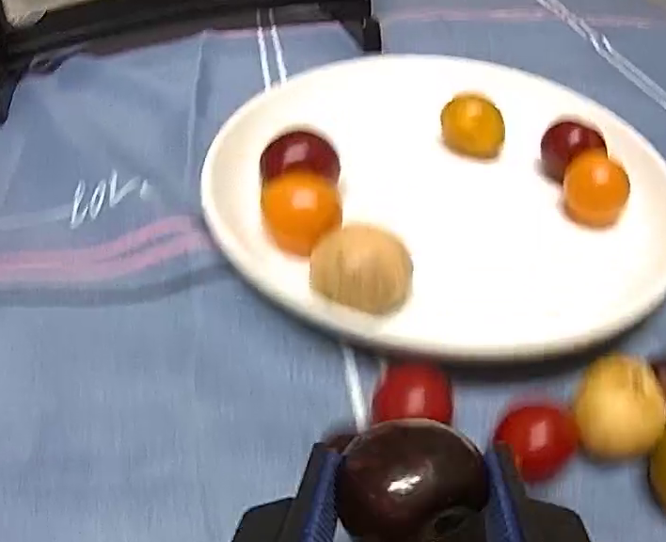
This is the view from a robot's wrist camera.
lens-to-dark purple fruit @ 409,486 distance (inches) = 4.1
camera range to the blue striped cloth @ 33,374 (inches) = 9.2
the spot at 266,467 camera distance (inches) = 8.0
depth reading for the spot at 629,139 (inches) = 12.5
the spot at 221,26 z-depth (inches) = 20.9
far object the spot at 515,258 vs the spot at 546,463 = spot at 515,258
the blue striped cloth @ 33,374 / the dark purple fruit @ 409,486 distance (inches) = 7.8
